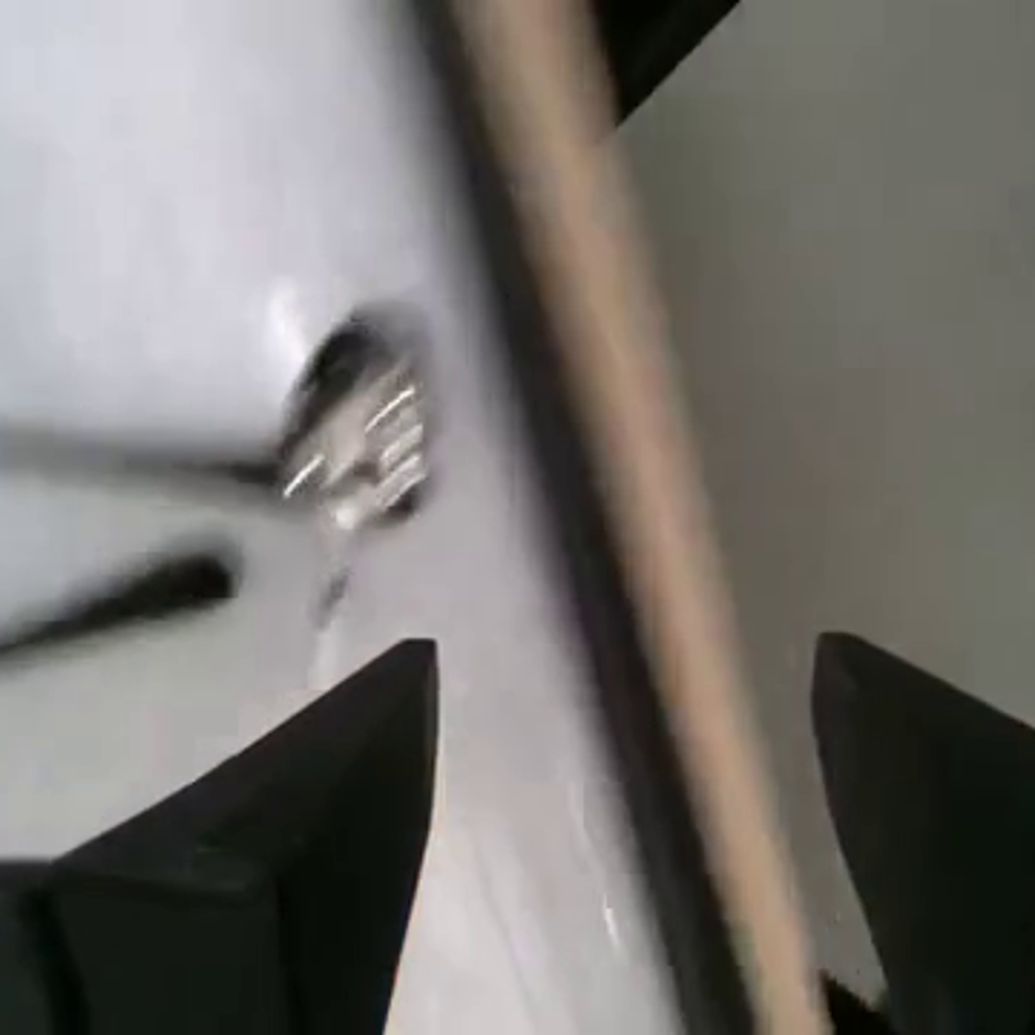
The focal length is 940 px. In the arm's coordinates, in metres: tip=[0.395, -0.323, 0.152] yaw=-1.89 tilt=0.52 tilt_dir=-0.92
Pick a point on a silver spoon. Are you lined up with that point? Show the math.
Silver spoon: at (349, 447)
Spot straight below the gripper: (395, 624)
Offset right in the picture ≈ -0.013 m
Offset up in the picture ≈ 0.045 m
Picture right, in the arm's axes = (cos(yaw), sin(yaw)) = (cos(-1.89), sin(-1.89)) = (-0.314, -0.949)
Picture up, in the arm's axes = (-sin(yaw), cos(yaw)) = (0.949, -0.314)
Move = offset right * picture right + offset up * picture up = -0.013 * (-0.314, -0.949) + 0.045 * (0.949, -0.314) = (0.047, -0.002) m
Target = tip + move = (0.395, -0.323) + (0.047, -0.002) = (0.442, -0.325) m
Distance to move = sqrt(0.047^2 + (-0.002)^2) = 0.047 m
Lined up (within 0.02 m)? 0.047 >= 0.02, so no
